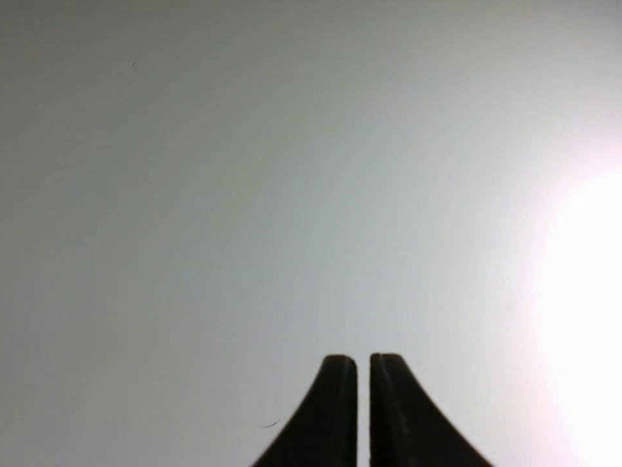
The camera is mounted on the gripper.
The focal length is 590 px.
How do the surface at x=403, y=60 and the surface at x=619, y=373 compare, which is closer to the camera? the surface at x=619, y=373
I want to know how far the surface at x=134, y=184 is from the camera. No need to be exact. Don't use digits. eight hundred nine millimetres
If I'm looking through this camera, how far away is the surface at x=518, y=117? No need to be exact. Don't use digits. eight hundred seventy-one millimetres
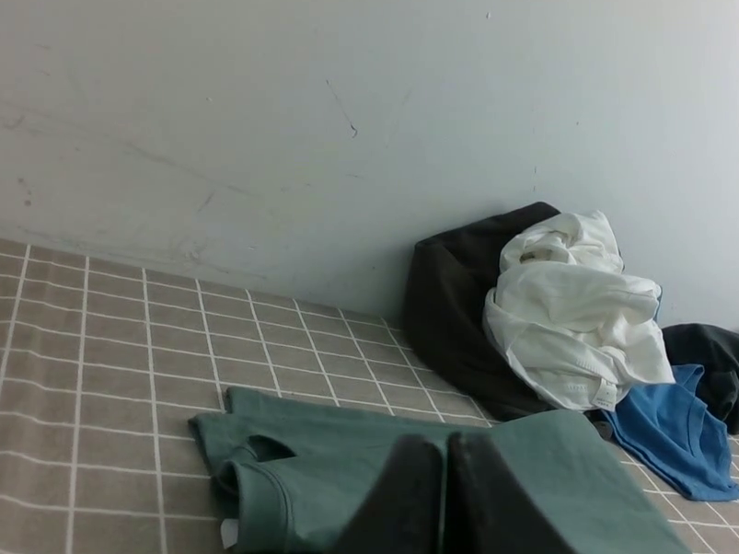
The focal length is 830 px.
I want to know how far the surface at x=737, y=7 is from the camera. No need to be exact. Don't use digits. eight hundred forty-eight millimetres
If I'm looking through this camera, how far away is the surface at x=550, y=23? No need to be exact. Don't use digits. eight hundred nine millimetres
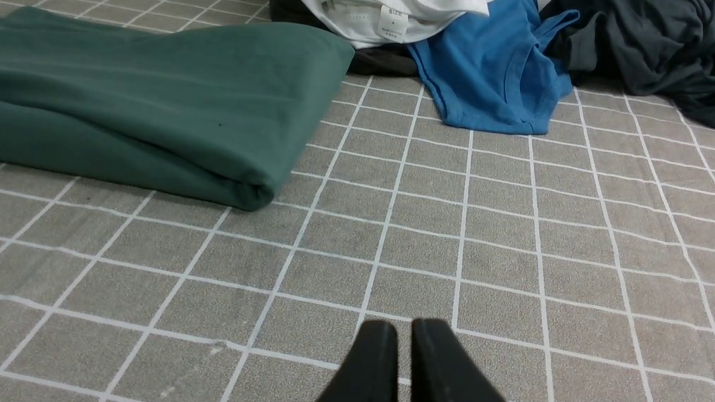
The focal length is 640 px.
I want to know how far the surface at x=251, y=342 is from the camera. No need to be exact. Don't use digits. three hundred three millimetres
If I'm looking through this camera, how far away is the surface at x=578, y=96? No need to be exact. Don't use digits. five hundred ninety-nine millimetres
